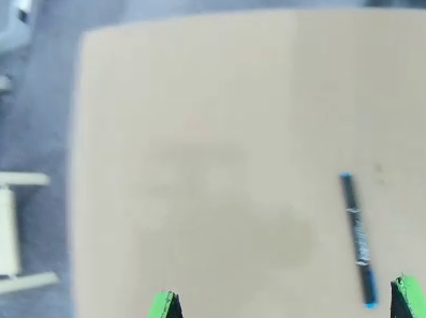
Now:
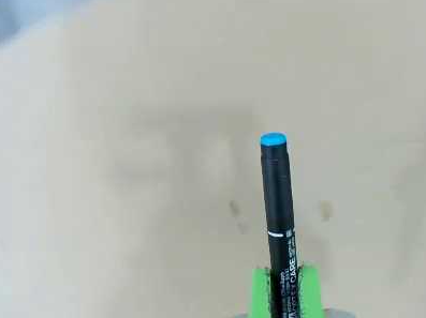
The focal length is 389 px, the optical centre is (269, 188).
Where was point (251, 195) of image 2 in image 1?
[390, 167]
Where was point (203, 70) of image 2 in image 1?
[379, 81]
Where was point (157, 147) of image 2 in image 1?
[338, 119]
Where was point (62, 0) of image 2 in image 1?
out of view
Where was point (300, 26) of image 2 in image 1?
out of view
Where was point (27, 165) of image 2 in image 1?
[232, 103]
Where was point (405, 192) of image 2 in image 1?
out of view
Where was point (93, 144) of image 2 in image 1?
[293, 104]
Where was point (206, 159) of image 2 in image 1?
[368, 136]
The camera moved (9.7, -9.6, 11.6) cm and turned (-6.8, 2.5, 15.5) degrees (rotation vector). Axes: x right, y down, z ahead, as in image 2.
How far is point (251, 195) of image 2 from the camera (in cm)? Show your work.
In image 1: (390, 167)
Lens distortion: too large to triangulate
Depth by eye ≈ 24.7 cm
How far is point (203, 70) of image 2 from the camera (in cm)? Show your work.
In image 1: (379, 81)
Lens distortion: too large to triangulate
Depth by eye ≈ 23.7 cm
